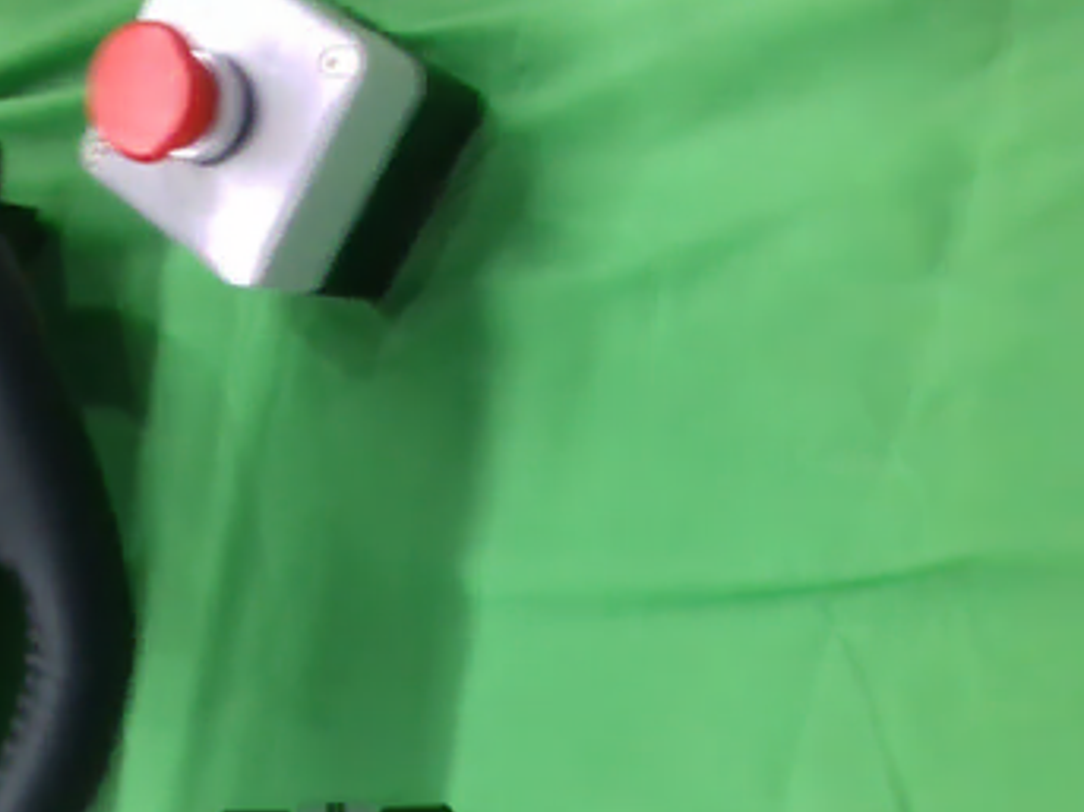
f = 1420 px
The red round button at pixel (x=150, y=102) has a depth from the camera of 35 centimetres.
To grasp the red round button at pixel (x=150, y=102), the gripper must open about 3 centimetres.
